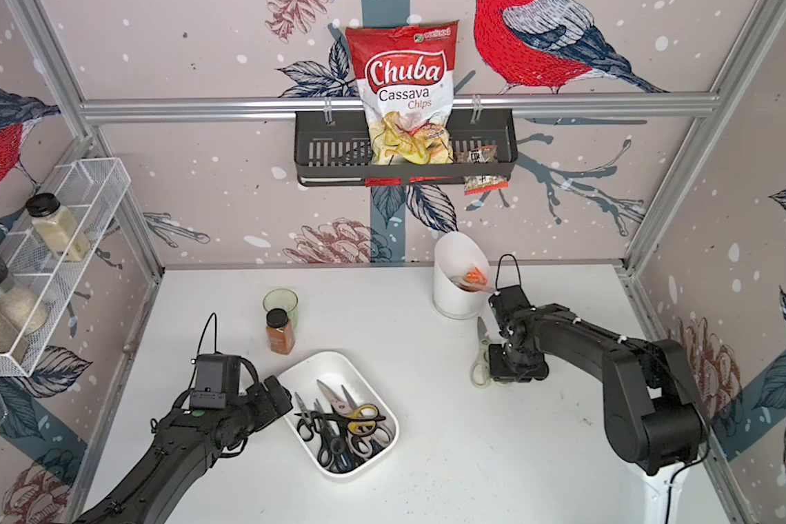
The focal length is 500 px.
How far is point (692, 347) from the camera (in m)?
1.061
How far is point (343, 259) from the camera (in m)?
1.272
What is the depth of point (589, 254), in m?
1.261
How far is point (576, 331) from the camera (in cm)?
68.3
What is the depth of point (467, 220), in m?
1.213
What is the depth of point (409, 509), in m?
0.863
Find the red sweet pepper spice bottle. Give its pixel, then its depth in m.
(280, 331), 1.014 m
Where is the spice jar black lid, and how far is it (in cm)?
(55, 223), 74.4 cm
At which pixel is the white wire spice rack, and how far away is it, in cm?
(45, 263), 80.6 cm
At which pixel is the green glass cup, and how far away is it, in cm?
(276, 298), 109.6 cm
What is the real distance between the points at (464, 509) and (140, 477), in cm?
55.6
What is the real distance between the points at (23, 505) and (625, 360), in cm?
92.8
